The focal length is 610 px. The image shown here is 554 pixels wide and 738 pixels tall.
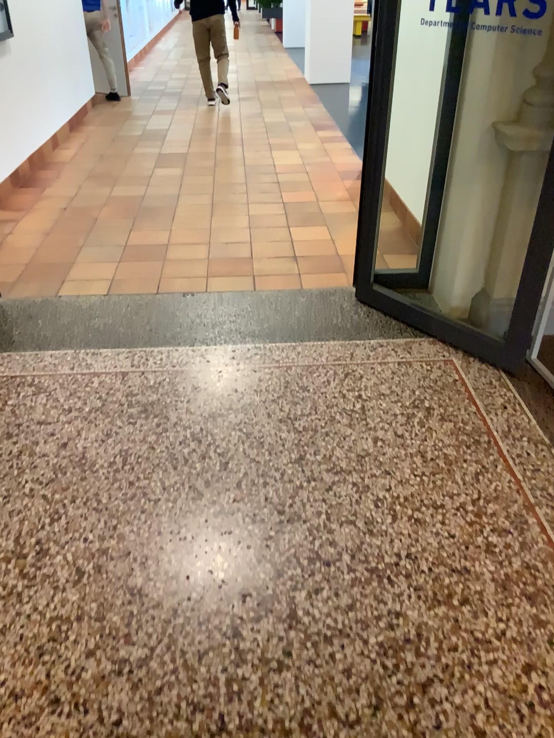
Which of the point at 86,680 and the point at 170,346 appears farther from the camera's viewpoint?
the point at 170,346

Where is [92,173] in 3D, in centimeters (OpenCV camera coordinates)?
(-149, -153, 498)

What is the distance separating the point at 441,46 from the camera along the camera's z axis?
321 cm

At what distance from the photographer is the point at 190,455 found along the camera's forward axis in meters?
2.10

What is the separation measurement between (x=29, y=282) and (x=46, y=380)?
1.02 meters

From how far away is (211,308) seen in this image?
2.99 m

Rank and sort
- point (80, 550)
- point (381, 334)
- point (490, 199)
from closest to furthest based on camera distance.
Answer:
1. point (80, 550)
2. point (490, 199)
3. point (381, 334)

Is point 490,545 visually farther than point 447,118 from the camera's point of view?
No

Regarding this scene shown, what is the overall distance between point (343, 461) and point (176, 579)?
0.69 meters

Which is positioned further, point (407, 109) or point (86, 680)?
point (407, 109)

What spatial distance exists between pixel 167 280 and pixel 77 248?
753 millimetres

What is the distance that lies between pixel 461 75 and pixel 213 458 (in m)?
1.80

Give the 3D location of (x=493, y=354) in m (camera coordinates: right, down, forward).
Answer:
(0.90, -0.03, 2.54)

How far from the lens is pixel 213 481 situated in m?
2.00

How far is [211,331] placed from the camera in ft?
9.22

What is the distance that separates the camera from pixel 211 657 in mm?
1482

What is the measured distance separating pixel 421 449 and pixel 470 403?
357mm

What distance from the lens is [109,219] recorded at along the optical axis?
13.4ft

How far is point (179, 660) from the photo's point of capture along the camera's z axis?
4.85 feet

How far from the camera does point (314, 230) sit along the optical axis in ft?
12.8

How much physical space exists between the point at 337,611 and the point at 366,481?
0.50 metres

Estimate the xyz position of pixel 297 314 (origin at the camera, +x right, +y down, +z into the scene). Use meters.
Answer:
(0.10, -0.22, 2.94)

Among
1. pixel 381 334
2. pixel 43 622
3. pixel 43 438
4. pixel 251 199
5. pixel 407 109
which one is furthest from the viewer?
pixel 251 199
